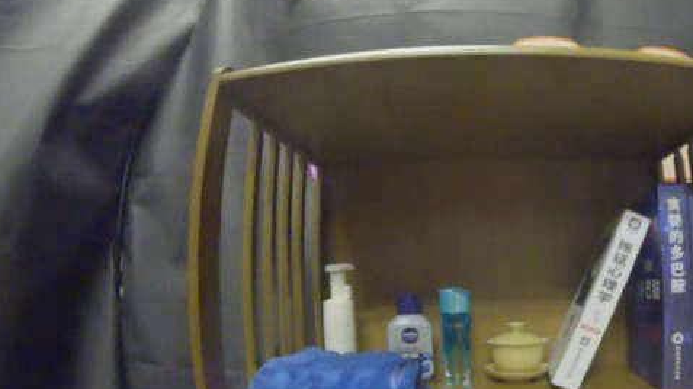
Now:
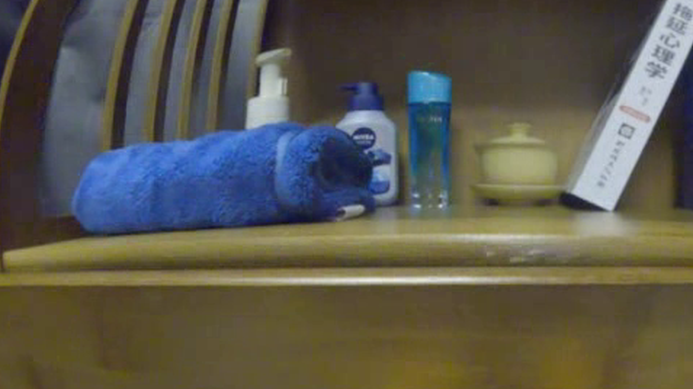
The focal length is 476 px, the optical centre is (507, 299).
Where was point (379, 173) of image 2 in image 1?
[424, 358]
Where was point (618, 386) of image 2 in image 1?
out of view
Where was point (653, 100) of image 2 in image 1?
[602, 318]
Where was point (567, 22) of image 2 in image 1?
[547, 228]
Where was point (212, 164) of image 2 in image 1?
out of view
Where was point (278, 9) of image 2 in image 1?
[329, 202]
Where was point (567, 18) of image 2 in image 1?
[547, 225]
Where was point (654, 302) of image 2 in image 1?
out of view
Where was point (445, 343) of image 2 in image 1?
out of view
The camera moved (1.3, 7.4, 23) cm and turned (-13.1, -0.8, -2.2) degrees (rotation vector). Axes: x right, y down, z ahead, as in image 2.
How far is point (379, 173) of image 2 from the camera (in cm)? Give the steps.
Same point in image 1: (424, 358)
Lens distortion: too large to triangulate
Depth by eye ~ 41.1 cm
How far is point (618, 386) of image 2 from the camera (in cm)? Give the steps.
Same point in image 1: out of view, so can't triangulate
Depth by eye ~ 15.8 cm
